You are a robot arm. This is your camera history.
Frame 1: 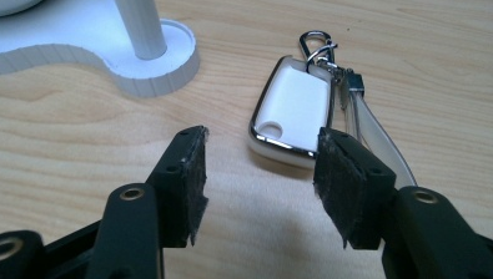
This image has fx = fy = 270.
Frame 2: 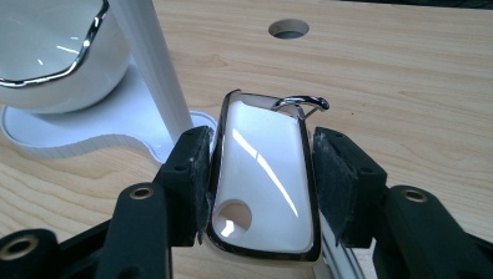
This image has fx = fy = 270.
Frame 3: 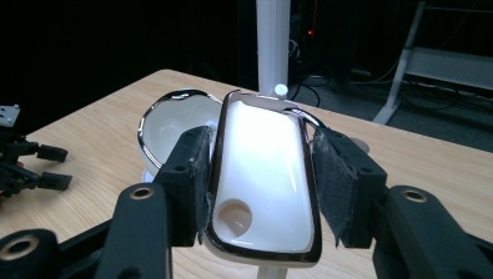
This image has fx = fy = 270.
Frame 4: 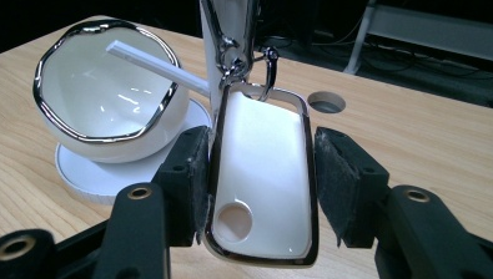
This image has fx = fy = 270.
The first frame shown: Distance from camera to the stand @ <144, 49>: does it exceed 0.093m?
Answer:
Yep.
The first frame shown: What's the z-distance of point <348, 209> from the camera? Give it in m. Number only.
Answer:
0.078
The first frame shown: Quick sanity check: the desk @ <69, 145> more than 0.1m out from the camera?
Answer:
Yep.
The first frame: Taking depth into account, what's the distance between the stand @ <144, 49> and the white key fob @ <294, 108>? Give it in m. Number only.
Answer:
0.095
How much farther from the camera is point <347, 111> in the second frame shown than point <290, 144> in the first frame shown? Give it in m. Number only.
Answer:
0.104
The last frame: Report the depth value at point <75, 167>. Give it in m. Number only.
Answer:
0.267
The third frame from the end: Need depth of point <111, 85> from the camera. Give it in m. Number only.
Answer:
0.242
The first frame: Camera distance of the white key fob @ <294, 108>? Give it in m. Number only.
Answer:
0.148
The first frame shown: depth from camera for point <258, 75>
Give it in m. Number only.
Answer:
0.177
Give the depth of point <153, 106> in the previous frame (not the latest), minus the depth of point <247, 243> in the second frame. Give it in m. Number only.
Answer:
0.279
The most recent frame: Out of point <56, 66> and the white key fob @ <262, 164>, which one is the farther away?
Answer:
point <56, 66>
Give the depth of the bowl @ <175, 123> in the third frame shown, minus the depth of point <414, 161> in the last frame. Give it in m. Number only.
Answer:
0.090
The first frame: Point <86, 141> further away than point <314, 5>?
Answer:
Nope.
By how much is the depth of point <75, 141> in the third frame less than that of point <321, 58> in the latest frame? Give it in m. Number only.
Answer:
1.264
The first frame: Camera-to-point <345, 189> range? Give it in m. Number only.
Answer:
0.081
